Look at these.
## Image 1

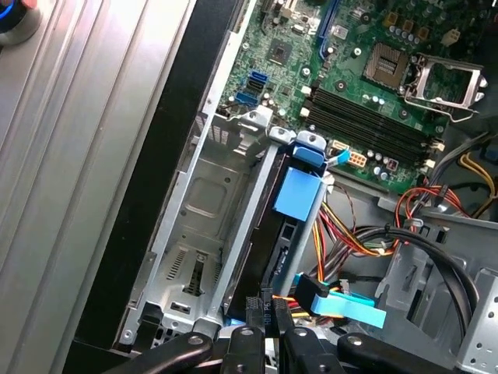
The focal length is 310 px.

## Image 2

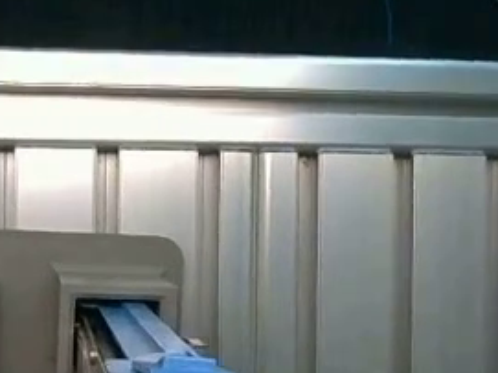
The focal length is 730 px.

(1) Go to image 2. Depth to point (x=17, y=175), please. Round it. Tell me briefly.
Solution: About 27 cm from the camera.
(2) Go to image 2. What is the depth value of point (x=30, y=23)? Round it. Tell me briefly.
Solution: Roughly 106 cm.
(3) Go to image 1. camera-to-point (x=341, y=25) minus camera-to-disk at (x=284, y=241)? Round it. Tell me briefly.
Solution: About 13 cm further away.
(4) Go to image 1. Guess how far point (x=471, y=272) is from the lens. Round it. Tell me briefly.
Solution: That's 24 cm.
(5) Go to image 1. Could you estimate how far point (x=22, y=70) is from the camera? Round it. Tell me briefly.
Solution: 30 cm from the camera.
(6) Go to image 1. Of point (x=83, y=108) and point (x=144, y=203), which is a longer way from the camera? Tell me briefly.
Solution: Probably point (x=83, y=108).
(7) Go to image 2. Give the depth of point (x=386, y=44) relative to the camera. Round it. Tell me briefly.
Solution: Around 120 cm.
